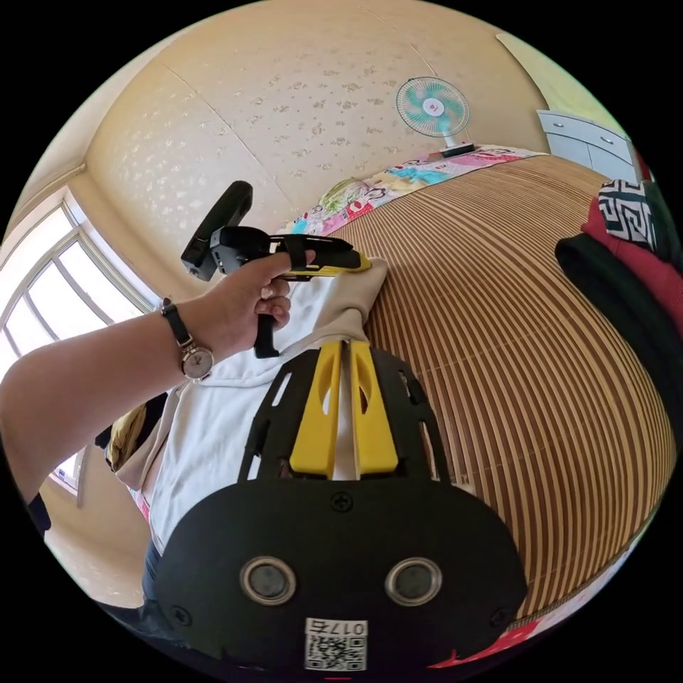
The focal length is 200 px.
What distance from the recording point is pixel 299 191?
1.272m

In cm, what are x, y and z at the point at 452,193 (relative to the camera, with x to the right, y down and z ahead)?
(34.4, -47.1, 43.1)

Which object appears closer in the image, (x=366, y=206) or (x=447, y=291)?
(x=447, y=291)

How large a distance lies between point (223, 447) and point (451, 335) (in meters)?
0.382

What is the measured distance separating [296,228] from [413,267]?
3.921 ft

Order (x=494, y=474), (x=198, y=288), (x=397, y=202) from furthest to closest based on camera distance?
(x=198, y=288) > (x=397, y=202) > (x=494, y=474)

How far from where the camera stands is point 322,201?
115.4 cm

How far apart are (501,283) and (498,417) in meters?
0.181

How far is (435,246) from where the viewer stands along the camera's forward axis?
12.55 inches

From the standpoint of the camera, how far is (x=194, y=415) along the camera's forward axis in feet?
1.260

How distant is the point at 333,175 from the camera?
1174 millimetres

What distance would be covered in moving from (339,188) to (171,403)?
55.20 inches

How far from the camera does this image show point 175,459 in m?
0.323

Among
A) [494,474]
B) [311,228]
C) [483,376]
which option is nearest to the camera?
[494,474]

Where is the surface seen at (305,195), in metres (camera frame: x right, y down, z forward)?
(-0.268, -1.225, 1.295)

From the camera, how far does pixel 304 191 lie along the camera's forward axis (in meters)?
1.274

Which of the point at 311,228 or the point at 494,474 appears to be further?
the point at 311,228

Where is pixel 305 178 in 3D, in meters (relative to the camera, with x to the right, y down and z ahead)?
(-0.260, -1.312, 1.190)

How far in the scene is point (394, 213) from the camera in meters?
0.517

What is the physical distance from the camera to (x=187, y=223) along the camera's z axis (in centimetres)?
134.3

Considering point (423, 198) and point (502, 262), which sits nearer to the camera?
point (502, 262)

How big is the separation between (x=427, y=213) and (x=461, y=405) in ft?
1.620

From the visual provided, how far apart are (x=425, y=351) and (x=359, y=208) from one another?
86.0 cm
